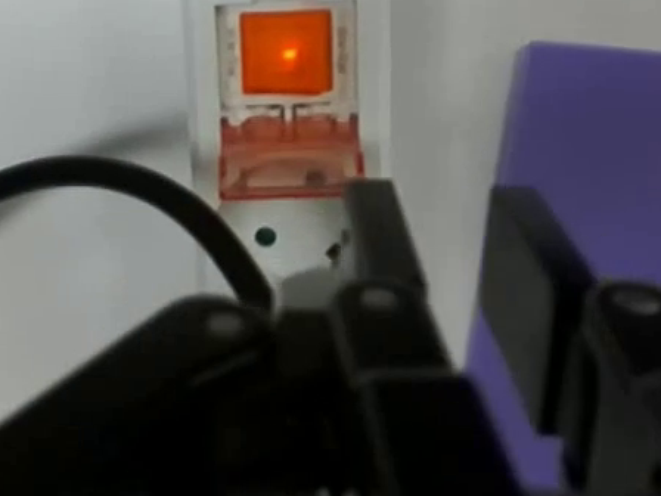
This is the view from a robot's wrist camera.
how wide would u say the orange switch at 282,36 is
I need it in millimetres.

21 mm

